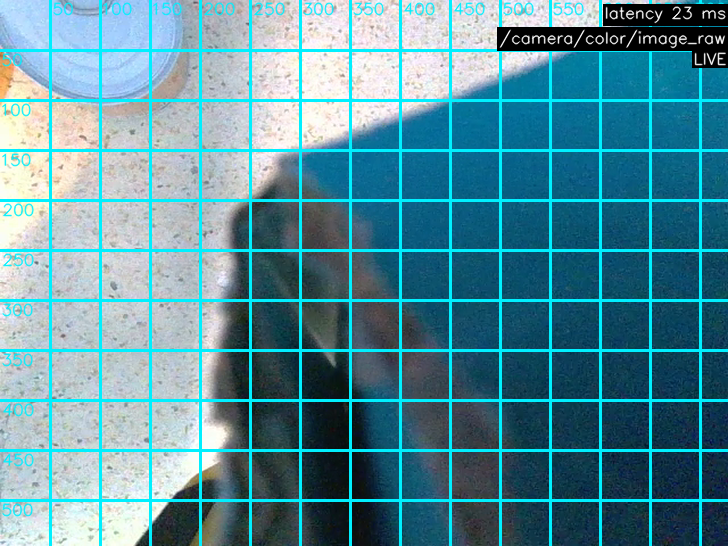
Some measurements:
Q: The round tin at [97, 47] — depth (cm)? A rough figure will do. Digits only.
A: 19
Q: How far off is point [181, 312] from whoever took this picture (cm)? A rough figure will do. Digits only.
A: 28
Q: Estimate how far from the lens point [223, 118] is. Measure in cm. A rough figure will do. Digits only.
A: 27
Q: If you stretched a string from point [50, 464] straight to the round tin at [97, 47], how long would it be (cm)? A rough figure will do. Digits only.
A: 25
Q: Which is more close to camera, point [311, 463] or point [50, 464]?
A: point [311, 463]
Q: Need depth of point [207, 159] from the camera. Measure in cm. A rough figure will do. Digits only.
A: 27
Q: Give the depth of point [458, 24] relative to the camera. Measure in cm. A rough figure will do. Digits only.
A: 30
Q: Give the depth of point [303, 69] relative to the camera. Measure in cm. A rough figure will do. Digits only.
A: 28
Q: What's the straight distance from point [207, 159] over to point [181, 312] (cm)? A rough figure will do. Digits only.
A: 10
